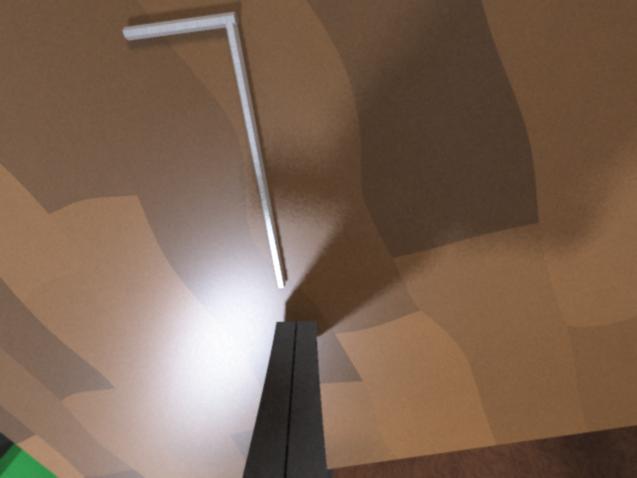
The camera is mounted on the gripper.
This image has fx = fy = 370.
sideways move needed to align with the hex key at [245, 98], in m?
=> Left: 0.012 m.
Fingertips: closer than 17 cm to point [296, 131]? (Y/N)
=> Y.
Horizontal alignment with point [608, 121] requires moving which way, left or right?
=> Right.
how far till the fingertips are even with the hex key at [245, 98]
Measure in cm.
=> 1.5 cm.
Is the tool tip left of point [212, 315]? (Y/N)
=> N.
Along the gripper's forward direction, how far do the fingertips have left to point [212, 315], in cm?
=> 0.6 cm.
